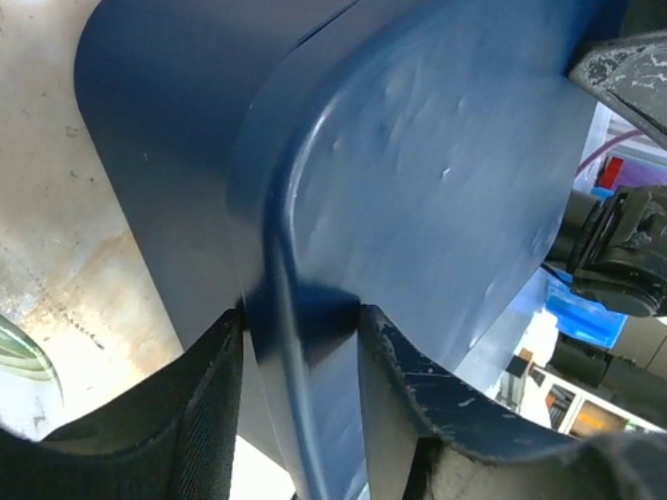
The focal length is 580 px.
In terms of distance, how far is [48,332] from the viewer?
0.478 feet

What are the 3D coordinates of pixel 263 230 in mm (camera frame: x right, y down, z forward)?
(-13, -4, 109)

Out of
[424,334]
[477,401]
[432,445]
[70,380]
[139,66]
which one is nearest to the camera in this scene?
[432,445]

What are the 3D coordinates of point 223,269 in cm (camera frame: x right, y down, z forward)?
(-2.6, 0.5, 13.5)

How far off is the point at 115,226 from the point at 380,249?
0.07 meters

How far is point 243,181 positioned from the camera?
4.15 inches

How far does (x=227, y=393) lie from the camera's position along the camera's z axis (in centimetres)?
11.2

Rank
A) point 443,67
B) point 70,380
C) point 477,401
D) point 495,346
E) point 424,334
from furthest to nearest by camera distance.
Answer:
point 495,346
point 424,334
point 70,380
point 443,67
point 477,401

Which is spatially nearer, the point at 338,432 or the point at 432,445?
the point at 432,445

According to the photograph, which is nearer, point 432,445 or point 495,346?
point 432,445

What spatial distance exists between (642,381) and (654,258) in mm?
4301

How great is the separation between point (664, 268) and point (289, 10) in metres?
0.35

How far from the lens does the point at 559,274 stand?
0.44m

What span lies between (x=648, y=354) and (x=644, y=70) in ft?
15.11

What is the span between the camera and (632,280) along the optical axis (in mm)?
395

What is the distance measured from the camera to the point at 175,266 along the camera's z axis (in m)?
0.15

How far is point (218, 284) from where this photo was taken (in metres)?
0.14

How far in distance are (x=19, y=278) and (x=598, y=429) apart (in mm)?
3909

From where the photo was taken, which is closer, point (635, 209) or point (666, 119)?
point (666, 119)

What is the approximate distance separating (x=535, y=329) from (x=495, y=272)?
77.6cm

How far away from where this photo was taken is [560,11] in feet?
0.58

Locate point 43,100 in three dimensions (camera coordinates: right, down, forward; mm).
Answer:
(-62, -32, 120)

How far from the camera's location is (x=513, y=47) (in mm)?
161
